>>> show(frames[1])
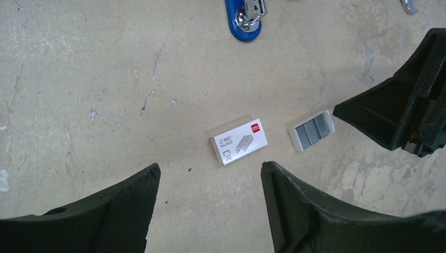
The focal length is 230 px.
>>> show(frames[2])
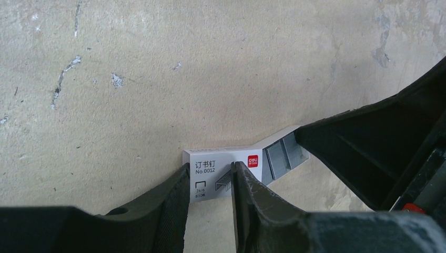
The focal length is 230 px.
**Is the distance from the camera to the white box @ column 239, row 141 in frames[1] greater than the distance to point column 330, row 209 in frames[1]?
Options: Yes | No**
Yes

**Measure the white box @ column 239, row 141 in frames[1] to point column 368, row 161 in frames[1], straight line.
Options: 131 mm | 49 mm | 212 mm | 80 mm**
212 mm

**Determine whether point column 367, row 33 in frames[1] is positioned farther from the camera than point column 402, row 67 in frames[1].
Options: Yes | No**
Yes

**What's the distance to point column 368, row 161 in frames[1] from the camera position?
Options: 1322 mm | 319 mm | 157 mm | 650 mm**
319 mm

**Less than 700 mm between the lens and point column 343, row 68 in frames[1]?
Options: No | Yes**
Yes

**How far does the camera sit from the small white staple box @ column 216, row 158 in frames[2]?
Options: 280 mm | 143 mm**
143 mm

